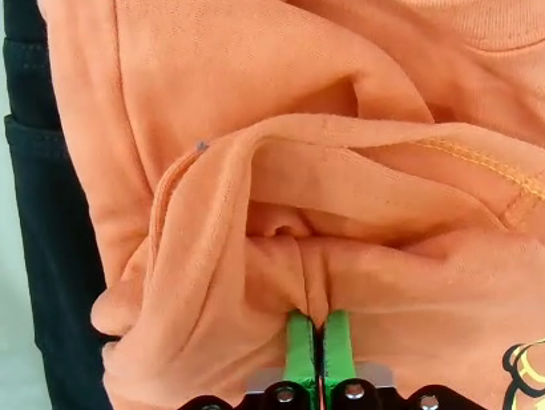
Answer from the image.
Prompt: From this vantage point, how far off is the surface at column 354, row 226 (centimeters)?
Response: In this image, the depth of the surface at column 354, row 226 is roughly 13.3 centimetres.

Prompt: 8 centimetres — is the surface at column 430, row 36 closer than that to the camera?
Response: No

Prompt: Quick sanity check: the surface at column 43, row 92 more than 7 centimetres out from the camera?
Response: Yes

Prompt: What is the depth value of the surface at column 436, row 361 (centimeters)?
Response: The distance between the camera and the surface at column 436, row 361 comes out to 14.3 centimetres.

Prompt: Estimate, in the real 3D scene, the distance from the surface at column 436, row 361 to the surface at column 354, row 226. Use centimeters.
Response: Measured point to point, the surface at column 436, row 361 and the surface at column 354, row 226 are 5.4 centimetres apart.

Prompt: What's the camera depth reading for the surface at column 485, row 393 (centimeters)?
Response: In camera coordinates, the surface at column 485, row 393 has a depth of 14.4 centimetres.

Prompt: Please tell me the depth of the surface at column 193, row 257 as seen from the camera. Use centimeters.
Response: The surface at column 193, row 257 sits 12.0 centimetres from the camera.

